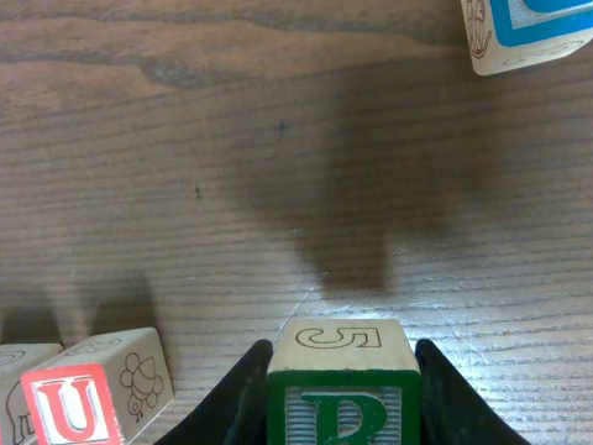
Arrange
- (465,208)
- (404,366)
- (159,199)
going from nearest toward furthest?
(404,366) < (465,208) < (159,199)

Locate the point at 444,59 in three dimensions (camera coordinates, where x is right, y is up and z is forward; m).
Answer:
(0.047, 0.051, 0.122)

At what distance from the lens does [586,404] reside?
123 millimetres

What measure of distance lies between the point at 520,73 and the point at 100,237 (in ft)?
0.516

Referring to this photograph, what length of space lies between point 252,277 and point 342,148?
5.5 centimetres

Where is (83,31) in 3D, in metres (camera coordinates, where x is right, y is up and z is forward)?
(-0.075, 0.068, 0.150)

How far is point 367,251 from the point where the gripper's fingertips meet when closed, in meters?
0.049

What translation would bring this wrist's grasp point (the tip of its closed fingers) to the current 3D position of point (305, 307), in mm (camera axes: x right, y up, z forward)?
(-5, 4, 48)

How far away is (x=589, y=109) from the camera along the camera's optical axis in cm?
11.3

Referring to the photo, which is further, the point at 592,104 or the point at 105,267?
the point at 105,267

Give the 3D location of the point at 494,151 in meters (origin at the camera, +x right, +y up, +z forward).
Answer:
(0.063, 0.023, 0.121)

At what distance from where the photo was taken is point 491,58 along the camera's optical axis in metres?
0.103

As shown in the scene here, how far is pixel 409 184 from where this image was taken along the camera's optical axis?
129 millimetres

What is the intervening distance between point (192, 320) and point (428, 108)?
113 millimetres

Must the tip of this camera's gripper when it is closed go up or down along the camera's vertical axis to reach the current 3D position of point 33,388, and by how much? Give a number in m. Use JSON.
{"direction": "down", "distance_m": 0.019}

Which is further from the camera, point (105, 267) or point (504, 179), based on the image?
point (105, 267)

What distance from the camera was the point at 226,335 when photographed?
15.1 centimetres

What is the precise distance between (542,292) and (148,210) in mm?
140

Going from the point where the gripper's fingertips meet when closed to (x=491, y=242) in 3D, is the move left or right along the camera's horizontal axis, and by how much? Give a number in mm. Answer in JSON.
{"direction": "right", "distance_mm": 55}

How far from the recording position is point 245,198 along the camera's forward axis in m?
0.143

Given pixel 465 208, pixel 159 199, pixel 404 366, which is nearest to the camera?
pixel 404 366

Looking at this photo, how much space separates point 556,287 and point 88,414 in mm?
155

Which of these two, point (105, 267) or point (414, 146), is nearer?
point (414, 146)

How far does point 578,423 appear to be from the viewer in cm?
12.4

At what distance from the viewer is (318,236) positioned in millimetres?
138

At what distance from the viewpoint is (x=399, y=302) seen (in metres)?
0.134

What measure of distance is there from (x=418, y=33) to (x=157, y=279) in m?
0.125
